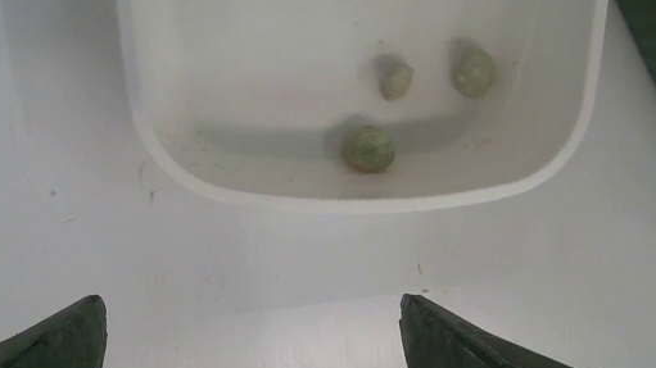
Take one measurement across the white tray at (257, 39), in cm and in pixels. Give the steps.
Physical size: about 27.0 cm
Edge pixels: (127, 74), (596, 74)
Apparent size = 596 - 127 = 469 px
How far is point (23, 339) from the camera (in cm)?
10.7
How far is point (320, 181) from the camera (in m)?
0.352
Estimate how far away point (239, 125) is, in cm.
34.7
